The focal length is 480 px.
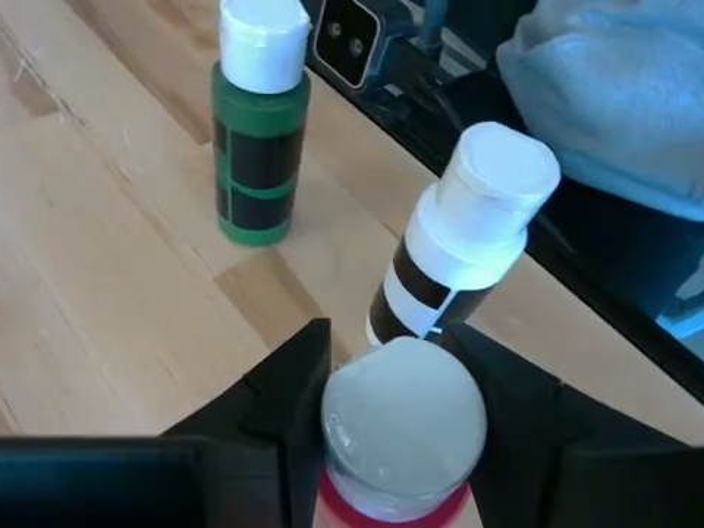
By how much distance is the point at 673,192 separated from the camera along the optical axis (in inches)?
19.69

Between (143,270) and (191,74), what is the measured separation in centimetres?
13.5

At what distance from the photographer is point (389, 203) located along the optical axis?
0.241 metres

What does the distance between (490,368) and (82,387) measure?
0.475ft

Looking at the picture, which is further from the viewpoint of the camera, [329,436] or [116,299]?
[116,299]

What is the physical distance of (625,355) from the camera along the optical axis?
21.5cm

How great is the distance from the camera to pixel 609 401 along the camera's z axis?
20.0 cm

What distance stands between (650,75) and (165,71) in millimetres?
430

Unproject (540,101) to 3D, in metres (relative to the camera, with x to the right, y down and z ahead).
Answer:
(0.201, -0.173, 0.509)

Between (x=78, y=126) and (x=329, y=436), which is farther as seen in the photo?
(x=78, y=126)

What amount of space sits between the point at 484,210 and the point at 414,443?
0.066m

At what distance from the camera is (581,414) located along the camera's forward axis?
6.5 centimetres

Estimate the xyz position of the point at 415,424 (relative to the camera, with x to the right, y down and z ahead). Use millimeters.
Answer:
(10, 26, 75)

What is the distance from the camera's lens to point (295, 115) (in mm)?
160

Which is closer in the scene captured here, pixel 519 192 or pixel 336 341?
pixel 519 192

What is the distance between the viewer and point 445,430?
0.246 feet

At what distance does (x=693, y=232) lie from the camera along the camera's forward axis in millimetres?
623

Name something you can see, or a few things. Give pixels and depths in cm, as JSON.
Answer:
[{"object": "green bottle", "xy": [258, 132], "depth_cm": 15.8}, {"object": "black-and-white bottle", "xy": [464, 241], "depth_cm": 12.9}, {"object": "pale cap", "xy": [404, 418], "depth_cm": 7.6}]
